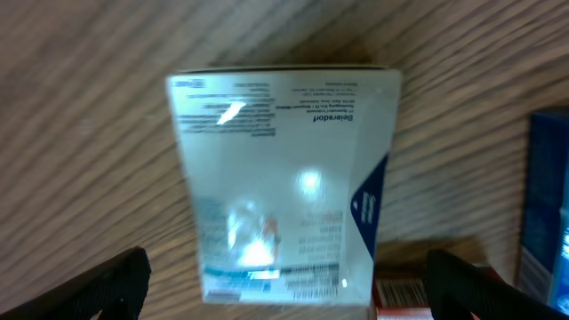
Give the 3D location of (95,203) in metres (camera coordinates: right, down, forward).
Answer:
(-0.111, 0.026, 0.170)

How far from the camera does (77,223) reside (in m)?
0.177

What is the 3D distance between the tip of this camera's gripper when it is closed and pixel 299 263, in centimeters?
3.8

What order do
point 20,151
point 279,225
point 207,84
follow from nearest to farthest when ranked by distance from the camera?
point 207,84 → point 279,225 → point 20,151

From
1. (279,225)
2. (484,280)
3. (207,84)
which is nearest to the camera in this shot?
(484,280)

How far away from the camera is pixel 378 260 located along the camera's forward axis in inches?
6.75

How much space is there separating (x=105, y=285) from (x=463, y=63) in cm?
15.7

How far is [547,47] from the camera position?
12.3 cm

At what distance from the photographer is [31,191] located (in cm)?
17.0

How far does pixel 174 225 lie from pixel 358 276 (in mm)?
108

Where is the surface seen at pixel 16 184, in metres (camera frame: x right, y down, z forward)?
(-0.156, 0.015, 0.168)

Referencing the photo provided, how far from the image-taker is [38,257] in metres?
0.189

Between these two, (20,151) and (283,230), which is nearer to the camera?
(283,230)

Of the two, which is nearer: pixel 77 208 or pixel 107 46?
pixel 107 46

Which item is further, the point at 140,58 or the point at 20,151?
the point at 20,151

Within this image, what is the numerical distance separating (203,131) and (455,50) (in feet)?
0.372

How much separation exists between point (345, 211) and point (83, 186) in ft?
0.489

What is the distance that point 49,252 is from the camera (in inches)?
7.37

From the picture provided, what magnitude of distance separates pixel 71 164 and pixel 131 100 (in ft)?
0.184

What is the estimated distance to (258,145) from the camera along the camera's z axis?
0.350ft

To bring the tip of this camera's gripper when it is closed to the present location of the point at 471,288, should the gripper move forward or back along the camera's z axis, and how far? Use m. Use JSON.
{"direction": "back", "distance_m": 0.025}

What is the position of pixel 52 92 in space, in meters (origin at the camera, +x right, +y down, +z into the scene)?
(-0.117, -0.034, 0.146)

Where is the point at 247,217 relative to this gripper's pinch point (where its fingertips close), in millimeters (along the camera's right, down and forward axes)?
(-14, -11, 24)

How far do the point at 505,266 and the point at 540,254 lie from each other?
0.029 m

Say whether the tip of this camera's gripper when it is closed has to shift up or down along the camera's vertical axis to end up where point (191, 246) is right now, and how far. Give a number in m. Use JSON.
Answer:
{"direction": "down", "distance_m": 0.019}

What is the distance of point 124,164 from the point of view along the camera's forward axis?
159 mm

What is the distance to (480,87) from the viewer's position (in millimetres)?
131
